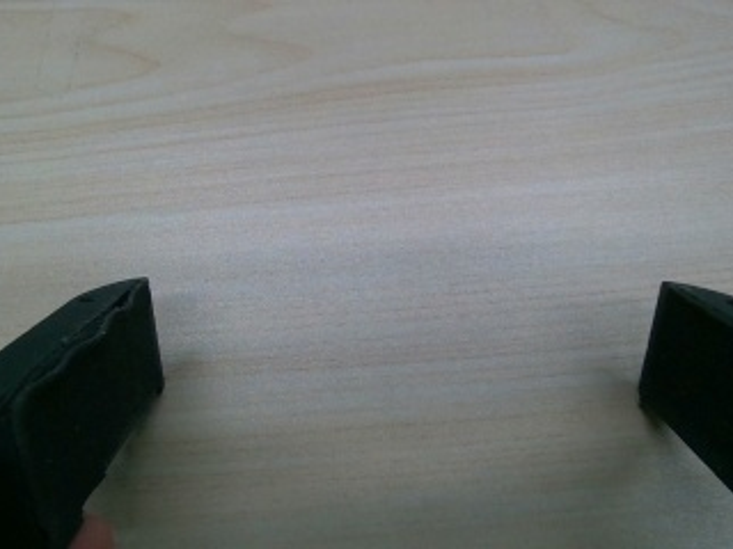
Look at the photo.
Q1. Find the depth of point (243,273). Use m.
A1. ~0.107 metres

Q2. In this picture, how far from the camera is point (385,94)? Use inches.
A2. ~5.2 inches

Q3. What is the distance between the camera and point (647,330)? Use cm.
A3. ~10.4 centimetres

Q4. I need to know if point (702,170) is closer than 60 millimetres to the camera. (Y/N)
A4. N

